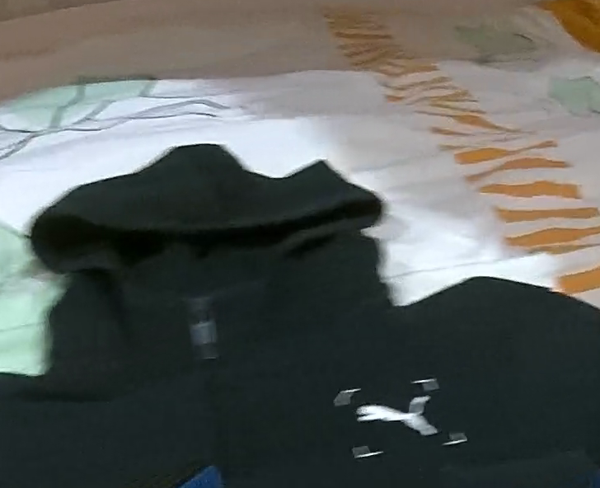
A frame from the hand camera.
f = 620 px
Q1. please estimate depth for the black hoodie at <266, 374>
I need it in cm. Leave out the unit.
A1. 27.8

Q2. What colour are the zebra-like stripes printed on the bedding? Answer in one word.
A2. Orange

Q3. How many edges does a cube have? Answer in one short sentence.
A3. A cube has twelve edges.

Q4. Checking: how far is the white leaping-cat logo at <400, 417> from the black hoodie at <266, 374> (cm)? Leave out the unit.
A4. 6.5

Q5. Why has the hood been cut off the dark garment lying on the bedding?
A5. The hood hasn't been cut off; it is still attached at the top of the garment.

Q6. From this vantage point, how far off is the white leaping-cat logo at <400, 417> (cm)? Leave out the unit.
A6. 25.5

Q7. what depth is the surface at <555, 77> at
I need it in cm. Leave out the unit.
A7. 76.2

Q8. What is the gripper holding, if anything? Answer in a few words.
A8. Nothing that can be seen

